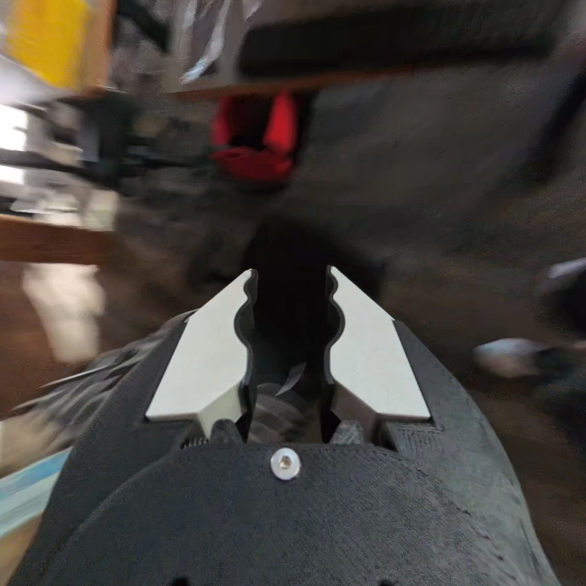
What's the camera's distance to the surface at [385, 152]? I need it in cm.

approx. 112.4 cm

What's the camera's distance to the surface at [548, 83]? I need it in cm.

approx. 87.0 cm

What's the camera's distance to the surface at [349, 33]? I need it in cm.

approx. 47.1 cm

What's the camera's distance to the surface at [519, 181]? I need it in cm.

approx. 91.6 cm

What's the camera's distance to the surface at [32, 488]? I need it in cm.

approx. 38.5 cm

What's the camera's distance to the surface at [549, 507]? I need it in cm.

approx. 91.2 cm

